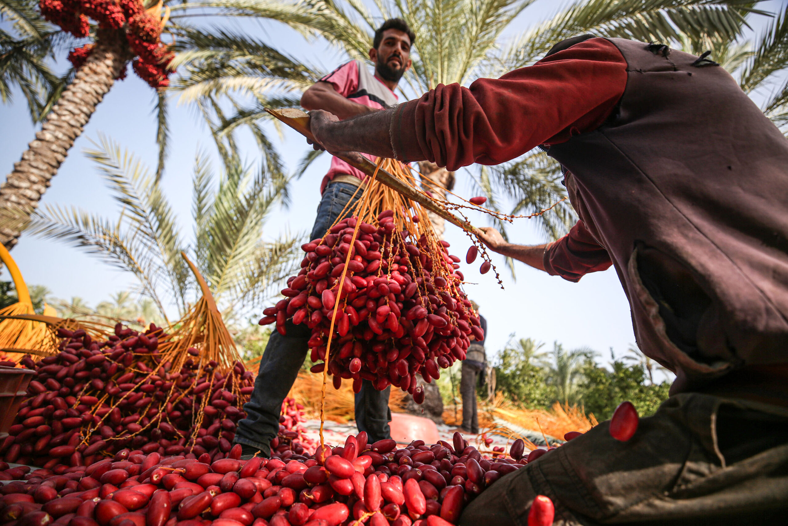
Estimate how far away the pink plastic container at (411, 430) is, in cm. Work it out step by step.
Edge pixels: (389, 427), (438, 431)
Physical size ≈ 33.0 cm
Size in the image = √((438 − 389)² + (431 − 427)²) = 49 px
Focal length ≈ 420 px
Distance from the camera = focal length × physical size / size in the image = 420 × 33.0 / 49 = 282.9 cm
